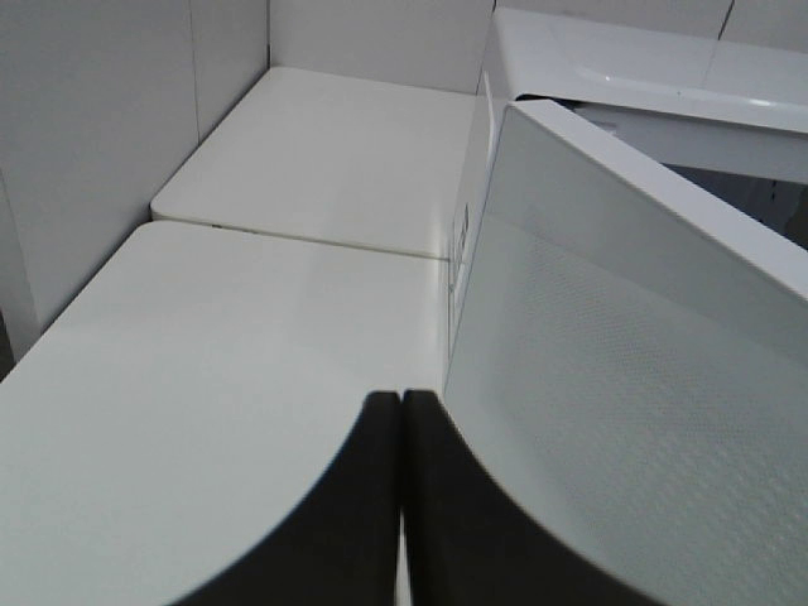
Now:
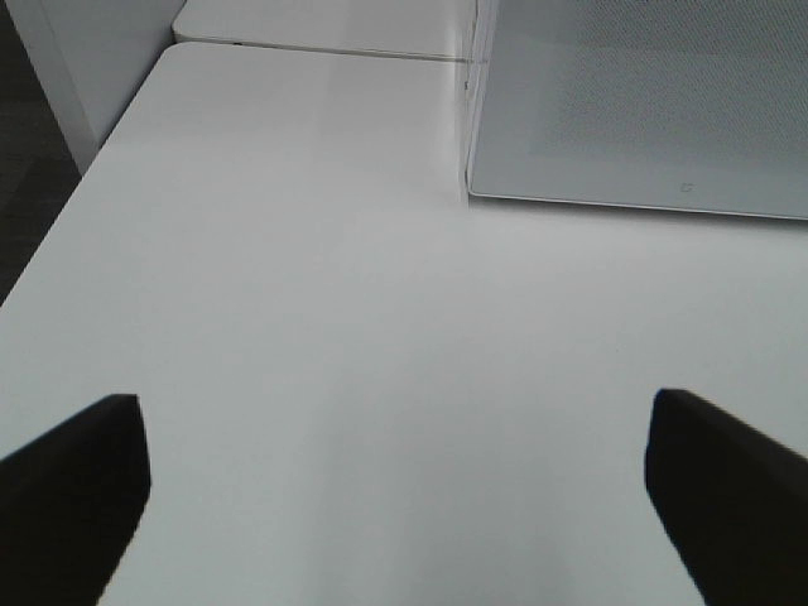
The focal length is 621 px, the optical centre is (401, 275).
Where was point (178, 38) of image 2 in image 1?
[155, 216]
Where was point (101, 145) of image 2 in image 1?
[43, 331]
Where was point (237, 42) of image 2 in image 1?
[216, 224]
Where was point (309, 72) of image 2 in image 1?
[288, 261]
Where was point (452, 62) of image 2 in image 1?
[436, 260]
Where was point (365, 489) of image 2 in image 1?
out of view
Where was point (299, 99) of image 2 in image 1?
[274, 289]
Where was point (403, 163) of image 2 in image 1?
[381, 370]
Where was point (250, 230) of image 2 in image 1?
[197, 446]
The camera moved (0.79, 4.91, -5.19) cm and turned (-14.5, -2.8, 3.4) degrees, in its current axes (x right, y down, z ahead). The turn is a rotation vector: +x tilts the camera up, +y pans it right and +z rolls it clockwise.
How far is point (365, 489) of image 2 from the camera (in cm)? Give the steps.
In image 1: out of view, so can't triangulate
Depth: about 36.3 cm
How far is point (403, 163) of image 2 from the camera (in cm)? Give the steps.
In image 1: (381, 370)
Lens distortion: small
Corrected for the turn = (381, 370) rotated by (14.5, 2.8, -3.4) degrees = (412, 212)
Parallax in y = 212 - 163 = 49 px
Pixels from centre = 212 - 275 = -63 px
Depth = (focal length * move down - pixels from centre * move ahead) / parallax = (621 * 4.91 - (-63) * (-5.19)) / 49 = (3049.11 - 326.97) / 49 = 2722.14 / 49 = 55.6 cm
